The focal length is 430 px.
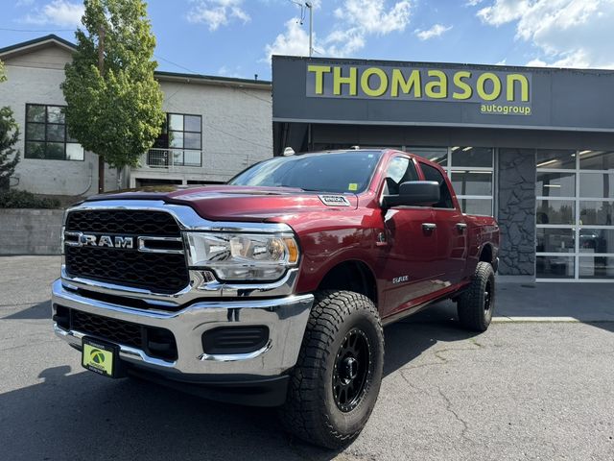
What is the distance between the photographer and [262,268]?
223 cm

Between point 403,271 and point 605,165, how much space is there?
33.3 ft

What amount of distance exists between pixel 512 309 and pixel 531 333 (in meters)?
1.57

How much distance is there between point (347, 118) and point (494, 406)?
22.2 ft

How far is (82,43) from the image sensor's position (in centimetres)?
1912

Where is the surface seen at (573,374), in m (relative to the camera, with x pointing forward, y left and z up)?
(4.13, -2.53, -1.37)

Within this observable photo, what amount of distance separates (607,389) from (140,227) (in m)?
4.04

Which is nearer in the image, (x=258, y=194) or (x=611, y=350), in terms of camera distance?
(x=258, y=194)

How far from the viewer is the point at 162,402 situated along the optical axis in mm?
3322

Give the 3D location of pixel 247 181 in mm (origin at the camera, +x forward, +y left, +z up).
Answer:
(4082, 564, 455)

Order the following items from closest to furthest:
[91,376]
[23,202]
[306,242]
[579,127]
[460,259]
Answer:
[306,242] → [91,376] → [460,259] → [579,127] → [23,202]

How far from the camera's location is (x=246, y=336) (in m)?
2.21

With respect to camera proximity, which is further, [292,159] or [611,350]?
[611,350]

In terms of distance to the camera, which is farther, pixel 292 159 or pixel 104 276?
pixel 292 159

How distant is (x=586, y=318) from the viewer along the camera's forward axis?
6.59 metres

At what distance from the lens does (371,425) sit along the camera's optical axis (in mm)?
3031

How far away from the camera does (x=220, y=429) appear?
9.53ft

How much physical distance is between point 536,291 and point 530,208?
7.44ft

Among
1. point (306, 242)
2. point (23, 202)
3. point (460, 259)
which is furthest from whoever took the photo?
point (23, 202)

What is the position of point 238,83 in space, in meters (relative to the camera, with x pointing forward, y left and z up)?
(22.42, 3.54, 7.60)

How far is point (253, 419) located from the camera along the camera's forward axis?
3.05 m

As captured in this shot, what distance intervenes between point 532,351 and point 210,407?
11.9 feet

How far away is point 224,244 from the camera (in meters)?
2.23
